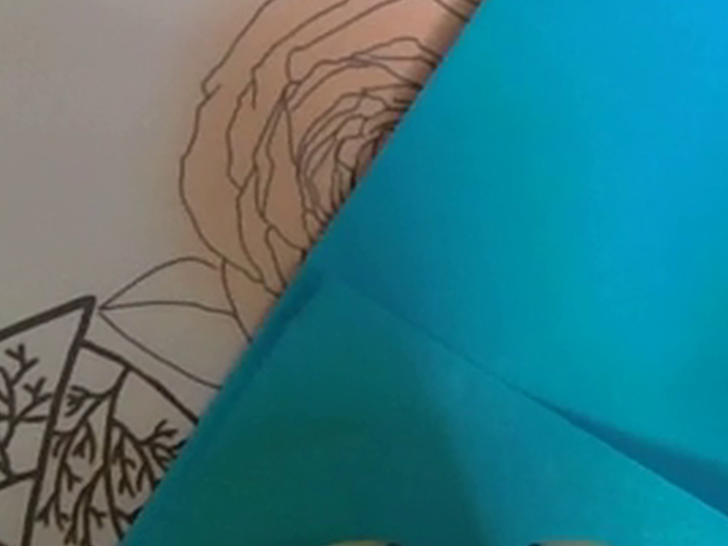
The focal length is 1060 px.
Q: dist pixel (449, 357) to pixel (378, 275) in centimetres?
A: 1 cm
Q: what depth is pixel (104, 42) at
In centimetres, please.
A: 8 cm
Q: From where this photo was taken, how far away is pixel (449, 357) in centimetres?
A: 10 cm
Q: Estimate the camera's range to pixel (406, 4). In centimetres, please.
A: 9 cm
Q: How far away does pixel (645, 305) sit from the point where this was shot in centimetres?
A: 10 cm
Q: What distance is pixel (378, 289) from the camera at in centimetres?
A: 9 cm
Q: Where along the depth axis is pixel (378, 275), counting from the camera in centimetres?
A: 9 cm
